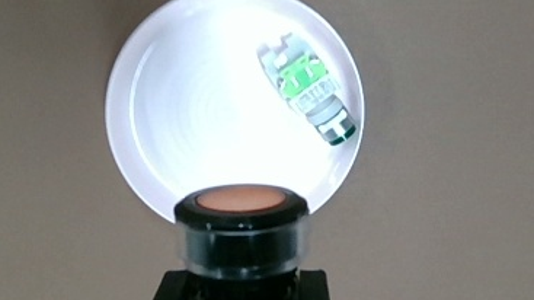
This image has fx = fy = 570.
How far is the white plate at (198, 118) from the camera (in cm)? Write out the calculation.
Real size ≈ 18.2 cm
Edges: (107, 109), (361, 91)
Size in the image = √((361 − 107)² + (109 − 91)²) = 255 px
Depth = focal length × real size ÷ size in the image = 570 × 18.2 ÷ 255 = 40.7 cm
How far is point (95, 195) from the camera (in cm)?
42.1
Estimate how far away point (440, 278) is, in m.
0.46
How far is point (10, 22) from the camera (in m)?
0.39
